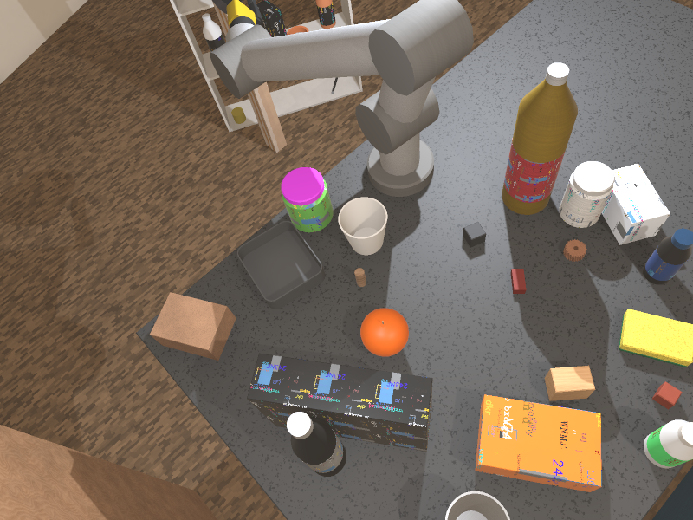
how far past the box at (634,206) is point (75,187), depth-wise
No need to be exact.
1472 mm
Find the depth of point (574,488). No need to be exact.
812 mm
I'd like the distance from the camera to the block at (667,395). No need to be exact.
842 mm
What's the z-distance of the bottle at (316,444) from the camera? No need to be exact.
730 mm
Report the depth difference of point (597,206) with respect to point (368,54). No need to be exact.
131 mm
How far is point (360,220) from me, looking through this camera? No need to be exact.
1062 mm
